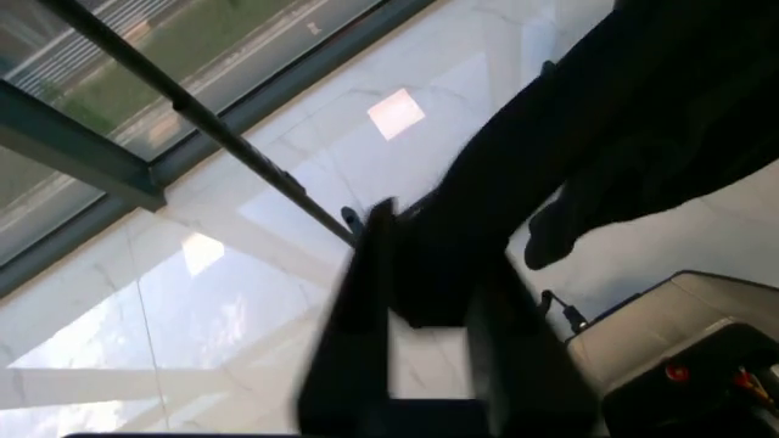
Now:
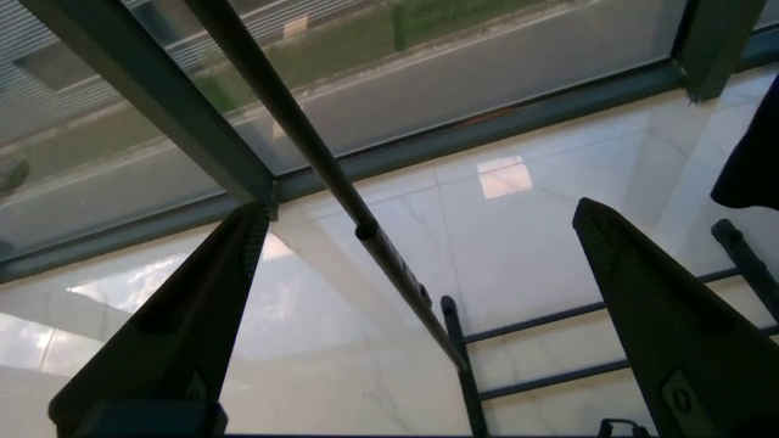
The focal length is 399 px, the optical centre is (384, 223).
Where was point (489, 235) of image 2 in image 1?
[369, 142]
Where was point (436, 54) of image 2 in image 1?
out of view
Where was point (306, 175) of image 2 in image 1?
[179, 151]
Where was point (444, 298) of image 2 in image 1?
[343, 209]
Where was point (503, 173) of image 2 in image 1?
[364, 86]
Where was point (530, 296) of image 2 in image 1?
[418, 180]
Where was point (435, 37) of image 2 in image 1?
out of view
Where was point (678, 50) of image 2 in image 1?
out of view
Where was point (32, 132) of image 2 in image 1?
out of view
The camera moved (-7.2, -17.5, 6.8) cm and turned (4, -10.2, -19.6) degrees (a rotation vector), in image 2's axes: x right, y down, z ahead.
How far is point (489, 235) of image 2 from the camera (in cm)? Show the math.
In image 1: (369, 142)
Lens distortion: small
Without the rotation = (369, 142) rotated by (-4, 10.2, 19.6) degrees = (462, 181)
Disparity in y = 181 - 235 = -54 px
Pixels from centre = 181 - 223 = -42 px
Depth = (focal length * move down - pixels from centre * move ahead) / disparity = (399 * (-17.5) - (-42) * 6.8) / (-54) = (-6982.5 - (-285.6)) / (-54) = -6696.9 / (-54) = 124.0 cm
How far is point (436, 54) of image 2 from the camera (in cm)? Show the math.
In image 1: out of view, so can't triangulate
Depth ~ 120.6 cm
